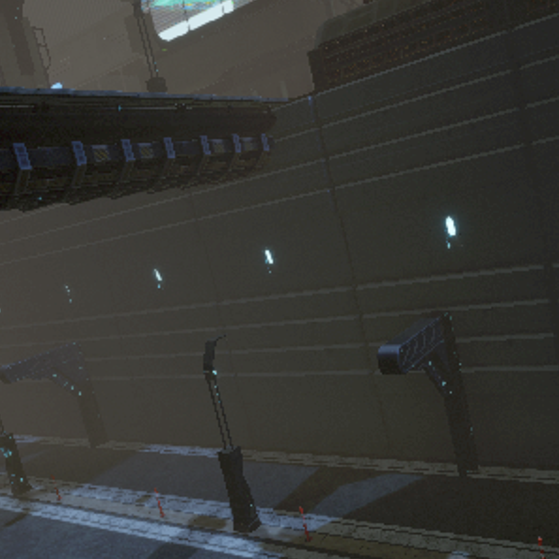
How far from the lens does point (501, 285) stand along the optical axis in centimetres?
1608

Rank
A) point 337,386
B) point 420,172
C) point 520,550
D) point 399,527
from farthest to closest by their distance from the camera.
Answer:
1. point 337,386
2. point 420,172
3. point 399,527
4. point 520,550

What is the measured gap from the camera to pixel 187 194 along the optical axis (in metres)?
22.4

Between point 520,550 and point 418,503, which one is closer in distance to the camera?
point 520,550

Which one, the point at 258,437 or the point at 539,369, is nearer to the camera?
the point at 539,369

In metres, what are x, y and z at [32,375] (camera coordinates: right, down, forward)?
(-10.37, 4.12, 26.55)

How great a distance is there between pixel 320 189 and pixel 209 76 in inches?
733

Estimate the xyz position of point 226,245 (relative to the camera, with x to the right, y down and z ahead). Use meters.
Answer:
(-1.81, -1.20, 21.97)

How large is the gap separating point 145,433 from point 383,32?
1945 cm

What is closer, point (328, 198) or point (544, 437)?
point (544, 437)

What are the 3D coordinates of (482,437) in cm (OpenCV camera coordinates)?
(618, 479, 1764)

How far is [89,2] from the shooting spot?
1760 inches

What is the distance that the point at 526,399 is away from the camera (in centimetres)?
1659

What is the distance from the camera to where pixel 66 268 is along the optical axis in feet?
91.6

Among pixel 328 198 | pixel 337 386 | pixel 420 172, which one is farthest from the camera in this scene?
pixel 337 386

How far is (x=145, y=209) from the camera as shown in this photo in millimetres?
23723

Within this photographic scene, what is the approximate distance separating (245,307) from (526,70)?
473 inches

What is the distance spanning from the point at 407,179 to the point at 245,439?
12.3 metres

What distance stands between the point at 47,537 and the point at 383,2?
1976 cm

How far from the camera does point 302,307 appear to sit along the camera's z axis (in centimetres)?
2032

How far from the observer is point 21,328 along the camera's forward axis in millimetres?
30902

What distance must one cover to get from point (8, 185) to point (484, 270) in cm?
1199

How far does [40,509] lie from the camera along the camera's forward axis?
2283 centimetres
